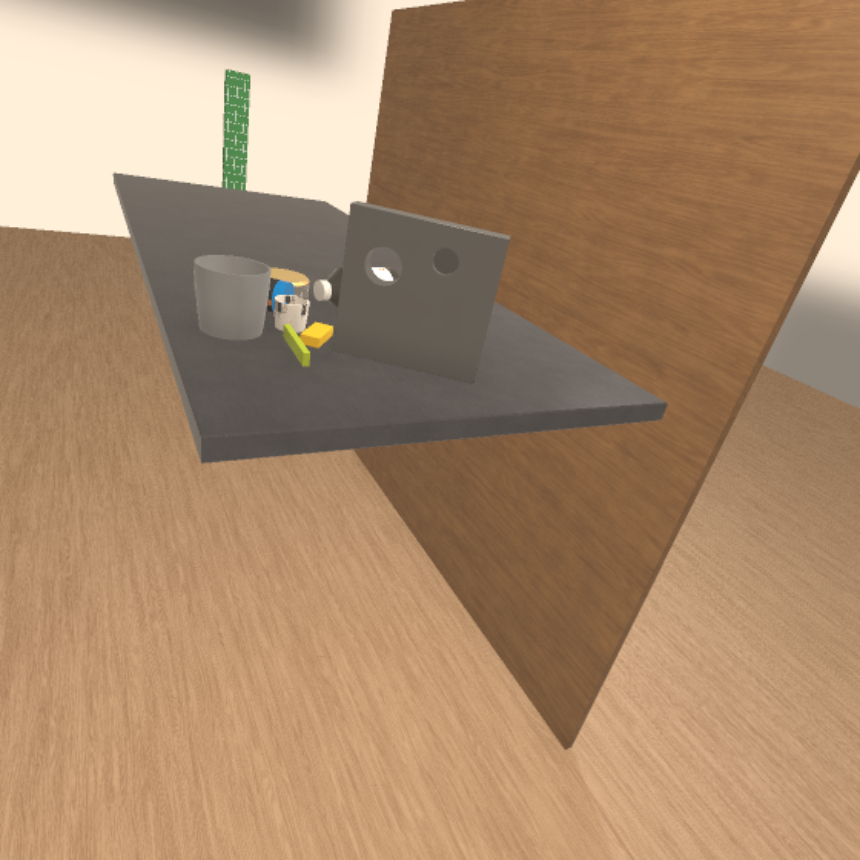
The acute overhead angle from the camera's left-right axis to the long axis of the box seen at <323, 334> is 81 deg.
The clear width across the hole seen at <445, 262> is 3.2 centimeters.
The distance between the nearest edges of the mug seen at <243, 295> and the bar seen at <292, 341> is 2.5 centimeters.
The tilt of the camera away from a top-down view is 63 deg.
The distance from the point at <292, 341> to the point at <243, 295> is 7.9 centimeters.
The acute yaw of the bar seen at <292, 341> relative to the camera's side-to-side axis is 64 deg.
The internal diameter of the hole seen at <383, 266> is 4.7 centimeters.
